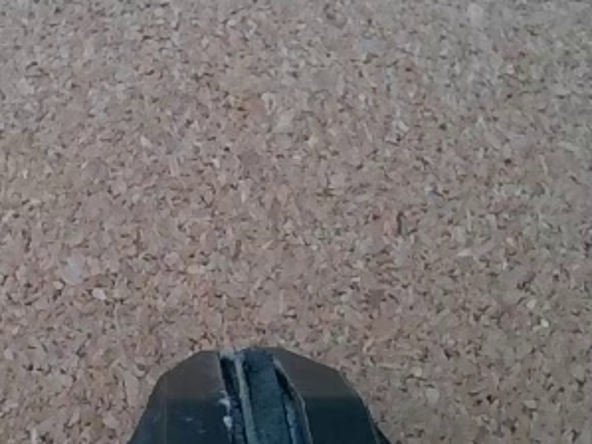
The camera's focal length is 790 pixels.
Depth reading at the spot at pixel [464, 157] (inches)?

5 in

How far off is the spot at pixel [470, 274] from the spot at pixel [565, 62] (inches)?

2 in

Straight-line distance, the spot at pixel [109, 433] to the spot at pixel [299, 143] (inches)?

2 in

